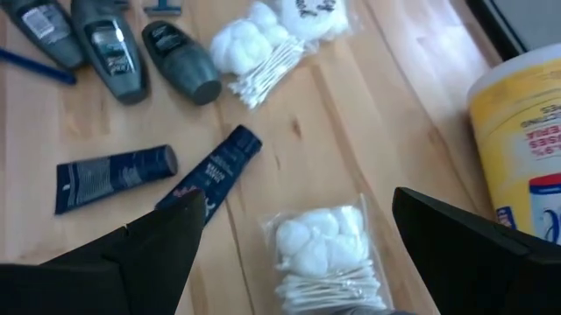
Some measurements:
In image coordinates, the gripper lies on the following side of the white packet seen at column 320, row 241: left.
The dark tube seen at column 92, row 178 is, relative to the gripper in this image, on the left.
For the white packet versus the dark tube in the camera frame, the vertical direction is down.
